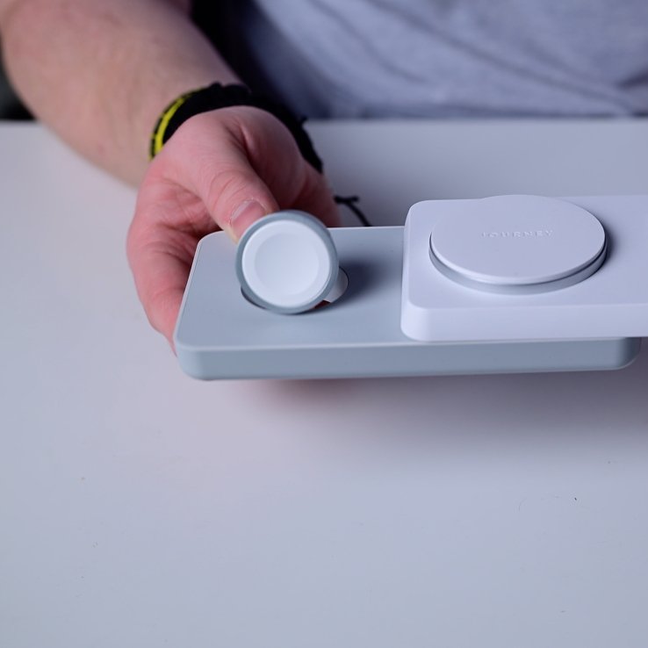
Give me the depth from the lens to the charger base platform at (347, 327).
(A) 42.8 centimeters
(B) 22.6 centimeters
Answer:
(A)
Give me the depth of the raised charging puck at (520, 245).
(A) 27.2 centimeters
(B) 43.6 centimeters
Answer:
(B)
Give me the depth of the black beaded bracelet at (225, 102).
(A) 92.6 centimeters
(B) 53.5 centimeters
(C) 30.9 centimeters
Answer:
(B)
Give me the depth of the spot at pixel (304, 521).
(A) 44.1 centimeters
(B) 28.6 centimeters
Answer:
(A)
